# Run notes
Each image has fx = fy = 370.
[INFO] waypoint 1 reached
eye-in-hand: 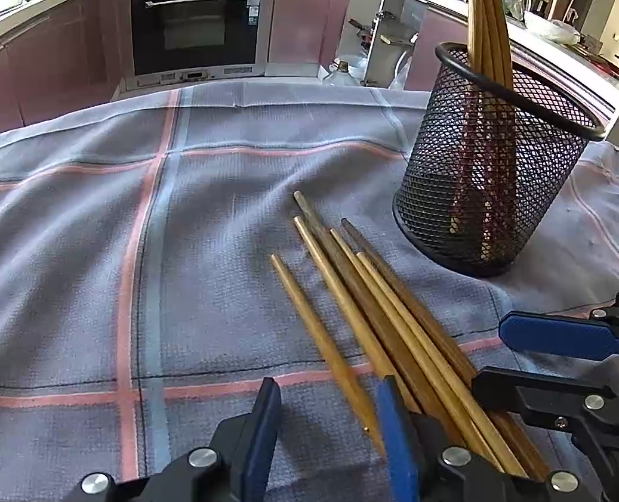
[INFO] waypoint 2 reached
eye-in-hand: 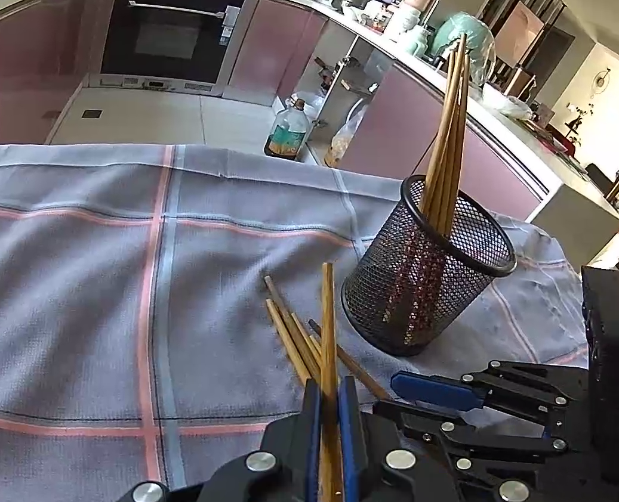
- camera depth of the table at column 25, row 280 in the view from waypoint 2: 169 mm
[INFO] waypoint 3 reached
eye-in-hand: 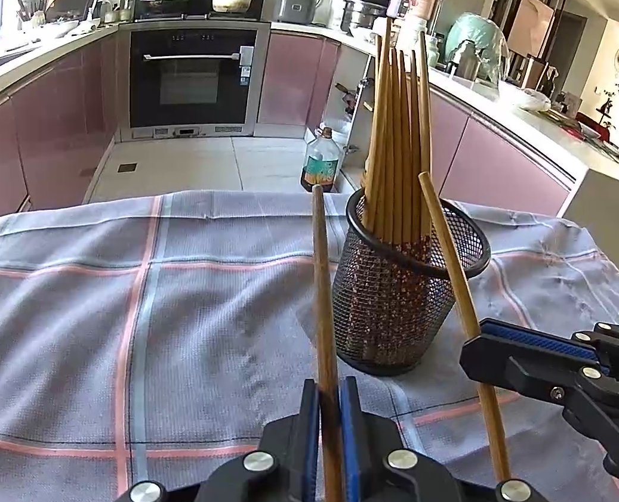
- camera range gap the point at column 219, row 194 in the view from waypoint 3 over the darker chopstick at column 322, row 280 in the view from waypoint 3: 198 mm
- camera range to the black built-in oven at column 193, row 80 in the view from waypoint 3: 2054 mm
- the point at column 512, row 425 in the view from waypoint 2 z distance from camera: 228 mm
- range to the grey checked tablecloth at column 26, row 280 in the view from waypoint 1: 135 mm
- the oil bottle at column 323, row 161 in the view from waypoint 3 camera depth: 1821 mm
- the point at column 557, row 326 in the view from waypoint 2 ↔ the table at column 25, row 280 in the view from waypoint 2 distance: 512 mm
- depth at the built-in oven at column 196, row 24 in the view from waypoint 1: 1833 mm
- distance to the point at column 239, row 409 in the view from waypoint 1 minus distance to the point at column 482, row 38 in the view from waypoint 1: -36 mm
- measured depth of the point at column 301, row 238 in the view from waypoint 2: 283 mm
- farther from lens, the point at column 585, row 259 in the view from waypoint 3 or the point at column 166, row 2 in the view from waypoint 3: the point at column 166, row 2 in the view from waypoint 3
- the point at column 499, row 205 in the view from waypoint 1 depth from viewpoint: 152 mm
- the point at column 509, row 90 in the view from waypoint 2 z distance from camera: 1142 mm
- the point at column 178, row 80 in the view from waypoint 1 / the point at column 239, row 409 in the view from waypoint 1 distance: 2413 mm
